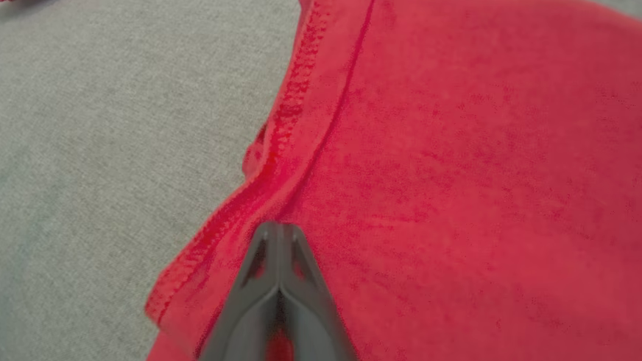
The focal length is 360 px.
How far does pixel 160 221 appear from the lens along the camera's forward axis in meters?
0.146

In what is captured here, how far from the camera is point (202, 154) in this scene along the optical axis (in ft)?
0.520

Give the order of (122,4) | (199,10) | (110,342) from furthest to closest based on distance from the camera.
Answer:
(122,4) → (199,10) → (110,342)

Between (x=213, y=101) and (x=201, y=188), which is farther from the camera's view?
(x=213, y=101)

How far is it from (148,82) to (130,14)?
84mm

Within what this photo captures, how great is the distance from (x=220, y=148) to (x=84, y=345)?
0.323ft

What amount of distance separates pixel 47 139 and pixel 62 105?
0.025 metres

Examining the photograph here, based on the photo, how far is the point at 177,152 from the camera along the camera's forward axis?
0.162m

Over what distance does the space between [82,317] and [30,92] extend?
6.85 inches

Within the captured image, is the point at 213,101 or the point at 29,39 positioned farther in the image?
the point at 29,39

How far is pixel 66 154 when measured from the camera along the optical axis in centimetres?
18.1

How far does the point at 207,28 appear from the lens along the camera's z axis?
0.685 feet

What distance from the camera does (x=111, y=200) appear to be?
0.158 metres

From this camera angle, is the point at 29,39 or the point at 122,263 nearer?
the point at 122,263

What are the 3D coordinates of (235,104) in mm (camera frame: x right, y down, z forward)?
(-40, -35, 170)

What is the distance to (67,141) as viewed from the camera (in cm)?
18.6

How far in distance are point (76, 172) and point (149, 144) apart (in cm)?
4.5

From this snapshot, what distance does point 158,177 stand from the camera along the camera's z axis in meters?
0.157

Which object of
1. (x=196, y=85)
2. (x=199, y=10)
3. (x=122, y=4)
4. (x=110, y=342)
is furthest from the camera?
(x=122, y=4)

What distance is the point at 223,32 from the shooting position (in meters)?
0.203

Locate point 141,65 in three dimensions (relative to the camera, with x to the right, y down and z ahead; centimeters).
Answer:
(-10.5, -6.8, 20.4)

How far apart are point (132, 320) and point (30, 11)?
32.0cm

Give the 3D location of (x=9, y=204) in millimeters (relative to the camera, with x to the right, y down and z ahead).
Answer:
(-171, 12, 175)
